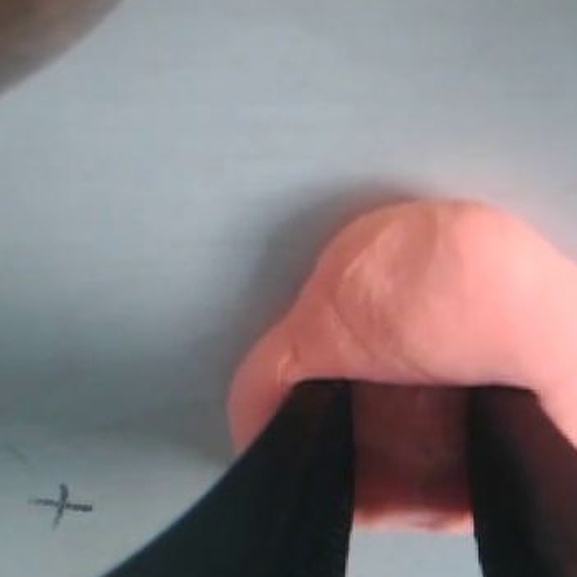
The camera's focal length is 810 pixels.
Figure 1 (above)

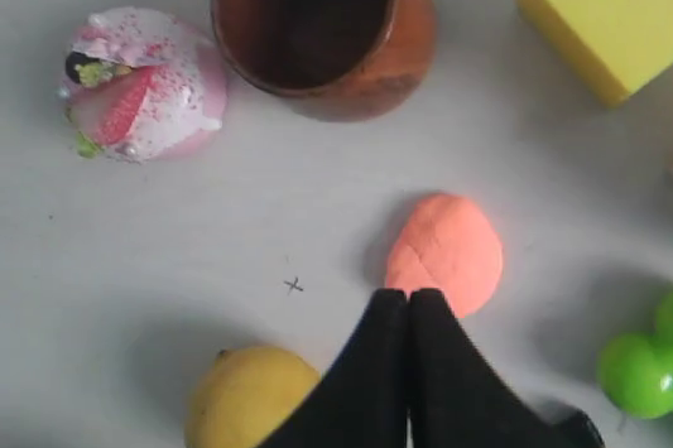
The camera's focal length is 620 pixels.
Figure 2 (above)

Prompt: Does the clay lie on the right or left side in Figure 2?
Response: Right

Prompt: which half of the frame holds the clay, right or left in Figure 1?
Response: Right

